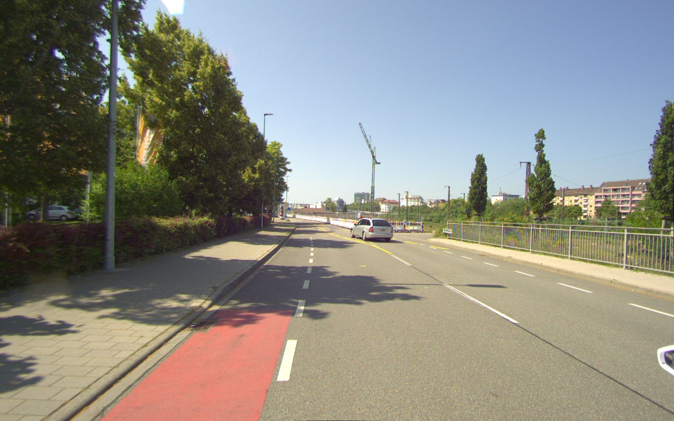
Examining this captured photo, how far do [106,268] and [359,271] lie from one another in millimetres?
5680

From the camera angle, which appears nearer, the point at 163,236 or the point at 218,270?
the point at 218,270

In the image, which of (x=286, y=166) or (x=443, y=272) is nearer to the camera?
(x=443, y=272)

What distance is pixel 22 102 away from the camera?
22.3 feet

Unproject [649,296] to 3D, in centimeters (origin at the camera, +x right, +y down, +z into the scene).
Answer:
(658, 170, 733)

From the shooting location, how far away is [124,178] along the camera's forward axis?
13.2m

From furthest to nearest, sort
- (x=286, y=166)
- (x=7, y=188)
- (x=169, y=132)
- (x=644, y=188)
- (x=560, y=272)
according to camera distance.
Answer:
(x=286, y=166), (x=169, y=132), (x=644, y=188), (x=560, y=272), (x=7, y=188)

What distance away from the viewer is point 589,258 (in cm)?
1309

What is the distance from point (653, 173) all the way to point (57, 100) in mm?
16952

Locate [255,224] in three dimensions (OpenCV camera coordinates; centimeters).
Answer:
(-731, 90, 2997)

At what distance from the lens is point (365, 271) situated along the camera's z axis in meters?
9.36

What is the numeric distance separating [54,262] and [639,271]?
14451 millimetres

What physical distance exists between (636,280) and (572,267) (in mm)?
2146

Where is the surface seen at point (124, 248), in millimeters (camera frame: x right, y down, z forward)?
(-5347, 846, 8596)

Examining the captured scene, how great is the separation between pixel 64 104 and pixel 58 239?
9.68ft

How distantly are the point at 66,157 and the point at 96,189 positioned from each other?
24.7 ft

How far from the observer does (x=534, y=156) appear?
18.5 m

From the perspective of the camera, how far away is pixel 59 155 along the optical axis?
6918 mm

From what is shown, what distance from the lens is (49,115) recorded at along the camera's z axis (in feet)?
23.3

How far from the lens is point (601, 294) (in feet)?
23.9

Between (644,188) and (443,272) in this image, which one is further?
(644,188)

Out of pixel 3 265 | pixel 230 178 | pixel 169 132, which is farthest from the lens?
pixel 230 178

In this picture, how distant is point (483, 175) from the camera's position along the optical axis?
1004 inches
